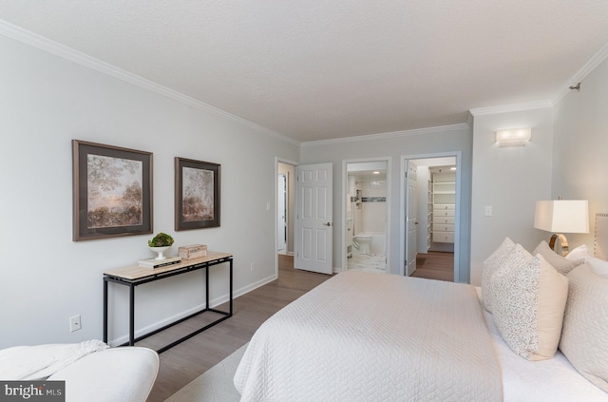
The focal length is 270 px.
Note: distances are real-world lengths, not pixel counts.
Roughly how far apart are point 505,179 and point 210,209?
3.61 metres

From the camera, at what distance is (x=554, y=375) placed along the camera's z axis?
1137 millimetres

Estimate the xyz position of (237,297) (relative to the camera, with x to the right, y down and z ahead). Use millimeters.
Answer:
(-908, 1333, 3768)

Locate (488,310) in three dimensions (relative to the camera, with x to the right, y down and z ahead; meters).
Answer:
(1.20, 0.71, 1.78)

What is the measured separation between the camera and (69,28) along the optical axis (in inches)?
73.4

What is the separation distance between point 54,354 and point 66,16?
197 cm

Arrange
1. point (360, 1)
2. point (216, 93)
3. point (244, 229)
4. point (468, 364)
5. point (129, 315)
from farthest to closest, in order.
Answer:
point (244, 229) > point (216, 93) > point (129, 315) > point (360, 1) > point (468, 364)

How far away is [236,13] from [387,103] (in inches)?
81.1

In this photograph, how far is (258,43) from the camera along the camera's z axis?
2014mm

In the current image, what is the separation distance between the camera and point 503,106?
10.8 feet

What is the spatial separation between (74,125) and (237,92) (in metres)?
1.45

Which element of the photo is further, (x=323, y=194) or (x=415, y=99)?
(x=323, y=194)

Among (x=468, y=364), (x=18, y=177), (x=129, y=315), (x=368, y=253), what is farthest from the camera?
(x=368, y=253)

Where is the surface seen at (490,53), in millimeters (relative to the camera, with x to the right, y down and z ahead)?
(1459, -1151, 2141)

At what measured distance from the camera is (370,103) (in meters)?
3.21

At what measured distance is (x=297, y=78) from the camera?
2.58m

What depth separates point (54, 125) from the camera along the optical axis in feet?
6.82

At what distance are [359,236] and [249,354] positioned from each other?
227 inches

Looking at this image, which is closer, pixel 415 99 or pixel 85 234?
pixel 85 234

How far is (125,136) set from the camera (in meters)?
2.54

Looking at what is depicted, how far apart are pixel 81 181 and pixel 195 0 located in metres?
1.65

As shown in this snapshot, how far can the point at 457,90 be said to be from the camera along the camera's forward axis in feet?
9.36

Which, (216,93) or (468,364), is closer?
(468,364)
